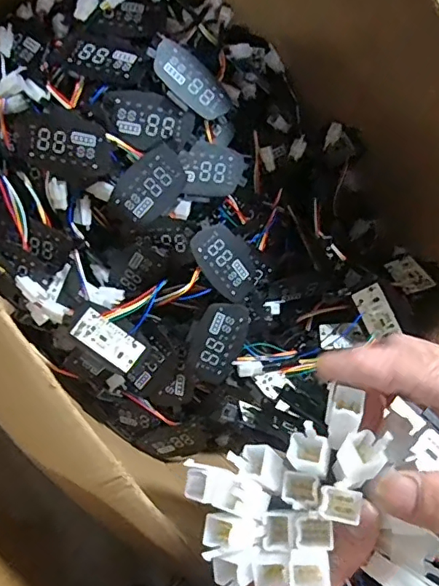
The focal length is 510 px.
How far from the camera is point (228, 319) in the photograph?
25.66 inches

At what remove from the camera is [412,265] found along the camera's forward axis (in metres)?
0.670

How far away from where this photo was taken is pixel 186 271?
65.3 centimetres

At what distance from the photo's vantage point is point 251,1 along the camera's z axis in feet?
2.317

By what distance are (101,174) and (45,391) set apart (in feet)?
0.978

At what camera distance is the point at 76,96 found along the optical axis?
0.609 metres

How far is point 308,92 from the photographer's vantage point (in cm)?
74.7

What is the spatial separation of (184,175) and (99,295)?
0.642ft

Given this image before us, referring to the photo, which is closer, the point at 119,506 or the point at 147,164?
the point at 119,506

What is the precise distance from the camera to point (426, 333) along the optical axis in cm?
59.7

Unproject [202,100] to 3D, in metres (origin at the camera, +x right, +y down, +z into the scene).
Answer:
(-0.020, -0.224, 0.607)

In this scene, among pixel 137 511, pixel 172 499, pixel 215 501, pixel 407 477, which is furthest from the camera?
pixel 172 499

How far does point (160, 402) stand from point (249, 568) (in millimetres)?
473

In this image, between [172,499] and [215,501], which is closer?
[215,501]

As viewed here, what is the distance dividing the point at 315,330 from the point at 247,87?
347 mm

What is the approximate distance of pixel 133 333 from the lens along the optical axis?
0.635 meters

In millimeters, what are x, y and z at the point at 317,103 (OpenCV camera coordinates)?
(143, -275, 749)

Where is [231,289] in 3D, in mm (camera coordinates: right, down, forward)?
(15, -4, 644)

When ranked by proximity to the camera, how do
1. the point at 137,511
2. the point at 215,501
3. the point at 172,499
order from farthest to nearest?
1. the point at 172,499
2. the point at 137,511
3. the point at 215,501

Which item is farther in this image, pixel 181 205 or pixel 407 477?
pixel 181 205

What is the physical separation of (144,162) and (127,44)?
0.465 ft

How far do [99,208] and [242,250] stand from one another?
0.605 ft

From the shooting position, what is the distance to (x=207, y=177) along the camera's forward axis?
0.630 meters
